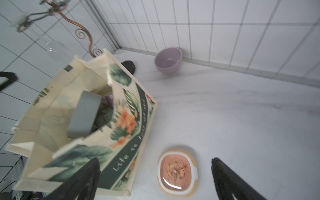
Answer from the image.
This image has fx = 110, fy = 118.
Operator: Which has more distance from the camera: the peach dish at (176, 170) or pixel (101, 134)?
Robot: The peach dish at (176, 170) is farther.
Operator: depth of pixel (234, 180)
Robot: 6.9 centimeters.
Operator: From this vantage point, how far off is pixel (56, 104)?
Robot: About 30.4 centimeters.
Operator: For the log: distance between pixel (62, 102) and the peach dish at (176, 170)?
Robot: About 35.4 centimeters apart.
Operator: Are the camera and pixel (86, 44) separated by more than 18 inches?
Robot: yep
